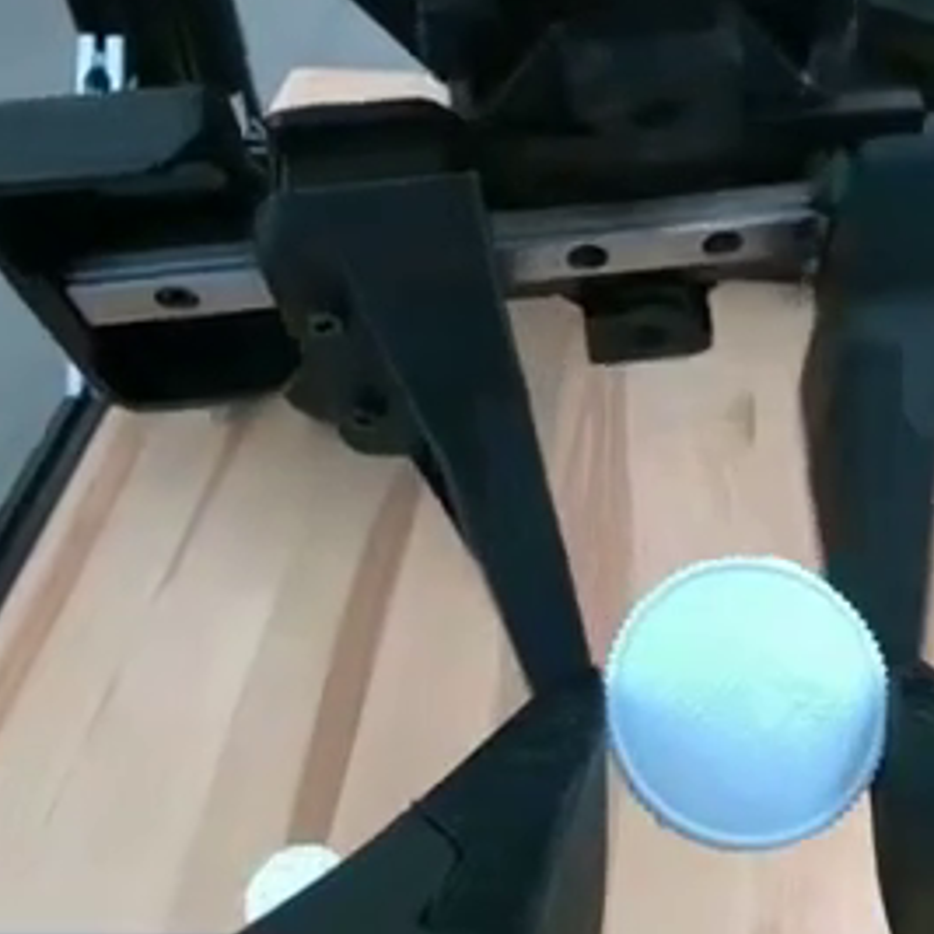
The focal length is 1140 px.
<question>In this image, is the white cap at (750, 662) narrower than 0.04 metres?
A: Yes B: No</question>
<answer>A</answer>
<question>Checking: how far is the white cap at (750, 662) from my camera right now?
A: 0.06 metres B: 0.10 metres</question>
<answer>B</answer>
